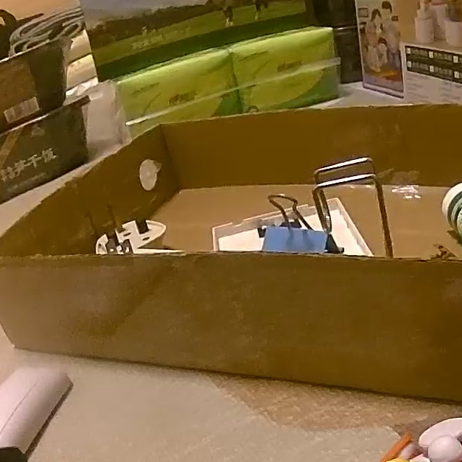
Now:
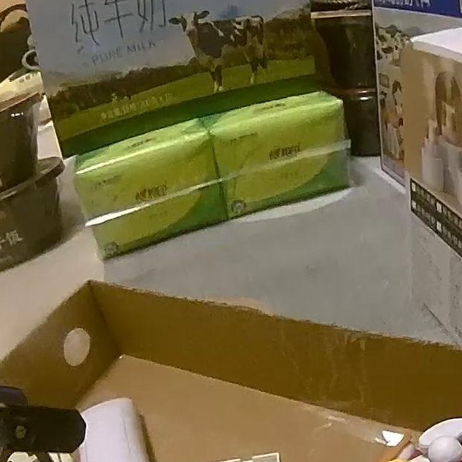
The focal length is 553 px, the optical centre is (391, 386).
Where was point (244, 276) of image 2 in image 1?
hidden
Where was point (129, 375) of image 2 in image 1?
[191, 197]
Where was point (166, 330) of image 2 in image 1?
[230, 149]
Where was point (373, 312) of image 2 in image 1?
hidden
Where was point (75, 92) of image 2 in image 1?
[111, 25]
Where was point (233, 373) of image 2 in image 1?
[286, 174]
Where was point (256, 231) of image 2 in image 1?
hidden
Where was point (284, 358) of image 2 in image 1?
[332, 145]
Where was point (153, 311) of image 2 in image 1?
[219, 134]
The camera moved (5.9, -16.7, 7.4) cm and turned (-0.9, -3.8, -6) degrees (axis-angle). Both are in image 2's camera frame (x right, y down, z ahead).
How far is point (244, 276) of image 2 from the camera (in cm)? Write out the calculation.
In image 1: hidden, so can't triangulate
Depth ≈ 42.7 cm
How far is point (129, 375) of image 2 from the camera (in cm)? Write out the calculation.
In image 1: (191, 197)
Lens distortion: too large to triangulate
Depth ≈ 34.1 cm
